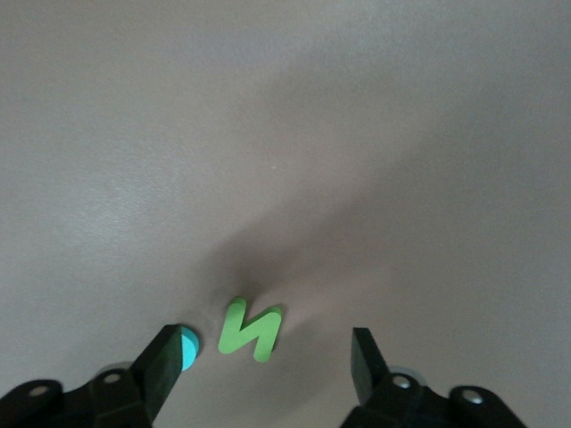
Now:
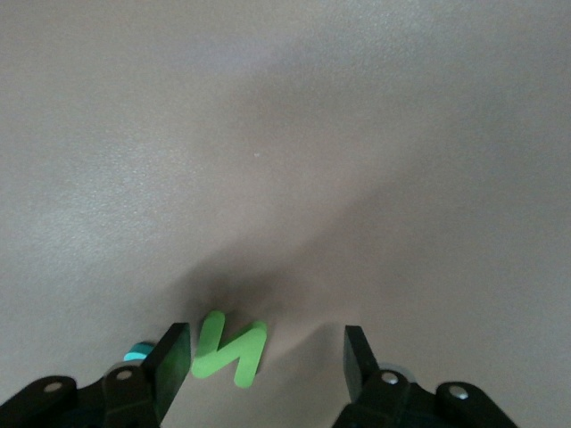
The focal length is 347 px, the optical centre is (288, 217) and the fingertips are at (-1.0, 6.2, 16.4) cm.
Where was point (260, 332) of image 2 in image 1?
[276, 315]
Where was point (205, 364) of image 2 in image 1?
[229, 342]
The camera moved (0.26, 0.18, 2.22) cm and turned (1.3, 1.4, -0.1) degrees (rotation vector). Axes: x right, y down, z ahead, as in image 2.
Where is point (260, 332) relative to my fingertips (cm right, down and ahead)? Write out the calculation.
Same point in image 1: (276, 315)
Lens distortion: small
With the camera's turn undone = (276, 315) rotated by (-1.3, -1.4, 0.1) degrees = (267, 324)
Disparity in y = 324 − 332 = -8 px, too small to triangulate
Depth ≈ 15.8 cm
Right of the camera = (x − centre x) × depth / focal length = (260 − 288) × 15.8 / 347 = -1.3 cm
Down from the camera = (y − centre y) × depth / focal length = (332 − 217) × 15.8 / 347 = 5.2 cm
From the fingertips = (right, down, depth) − fingertips = (-1.3, 5.2, 15.8) − (-1.0, 6.2, 16.4) = (-0.3, -1.0, -0.6) cm
If I closed now, would that point be between the fingertips? maybe
